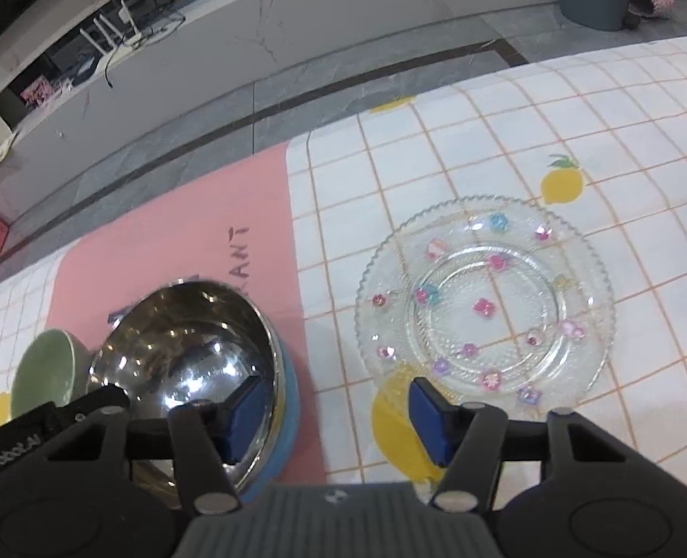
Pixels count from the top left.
Find the distance between point [453, 23] and the camera. In mm, please. Format: JSON
Answer: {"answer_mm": 1143}
Given point [225, 63] and point [103, 236], return the one farther from the camera. Format: JSON
Answer: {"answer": "point [225, 63]"}
Depth estimate for point [264, 75], please. In mm, please. Format: JSON
Answer: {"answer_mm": 1256}
Depth difference? point [10, 229] vs. point [101, 364]. In mm, please. Format: JSON
Answer: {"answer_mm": 1295}
Estimate depth: point [221, 46]. In mm, please. Format: JSON
Answer: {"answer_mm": 1129}
